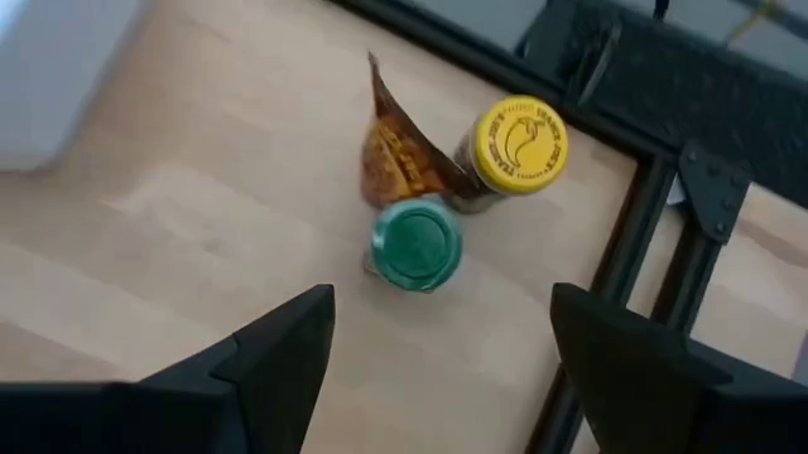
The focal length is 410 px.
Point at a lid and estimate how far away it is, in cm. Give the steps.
Location: (520, 134)
Opposite edges: (520, 96), (520, 193)
Span in the image = 193 − 96 = 97 px
Actual span ≈ 4.9 cm
Distance from the camera = focal length × actual span / span in the image = 410 × 4.9 / 97 = 20.7 cm
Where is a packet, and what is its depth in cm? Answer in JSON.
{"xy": [408, 169], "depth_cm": 20.8}
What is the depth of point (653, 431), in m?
0.069
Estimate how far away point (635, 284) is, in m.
0.313
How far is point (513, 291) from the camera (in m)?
0.306
